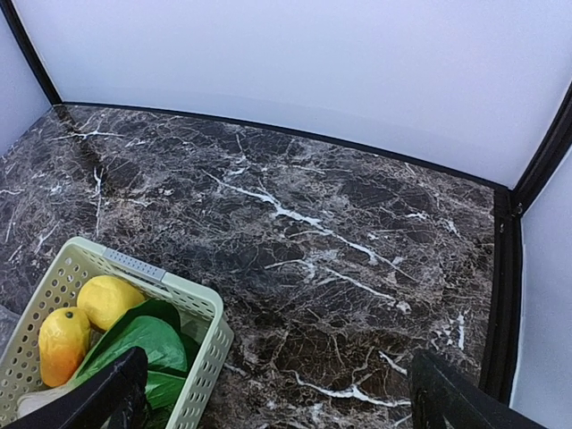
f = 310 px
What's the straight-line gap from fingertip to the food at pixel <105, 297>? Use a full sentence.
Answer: Measured from the fingertips, the food at pixel <105, 297> is 248 mm away.
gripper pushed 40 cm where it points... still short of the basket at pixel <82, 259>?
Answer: no
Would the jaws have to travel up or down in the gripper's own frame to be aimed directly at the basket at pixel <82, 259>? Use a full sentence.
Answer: To aim directly at the basket at pixel <82, 259>, the end effector must shift, in its own frame, down.
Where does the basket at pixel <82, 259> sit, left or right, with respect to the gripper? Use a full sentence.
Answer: To reach the basket at pixel <82, 259>, the hand has to go left.
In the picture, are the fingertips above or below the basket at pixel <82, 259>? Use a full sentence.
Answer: The fingertips appear below the basket at pixel <82, 259> in the picture.
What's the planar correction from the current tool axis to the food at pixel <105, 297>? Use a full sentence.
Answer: To line the gripper up with the food at pixel <105, 297> in its own frame, it should move 174 mm to the left and 103 mm down.
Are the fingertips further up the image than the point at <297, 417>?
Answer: Yes.
